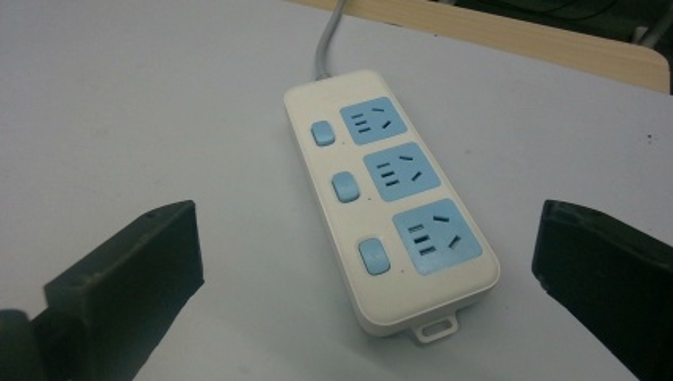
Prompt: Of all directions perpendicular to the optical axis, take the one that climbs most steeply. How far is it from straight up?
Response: 56 deg

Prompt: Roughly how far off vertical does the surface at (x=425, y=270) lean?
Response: 87 deg

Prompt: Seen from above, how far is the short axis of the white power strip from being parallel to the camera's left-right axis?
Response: 14 deg

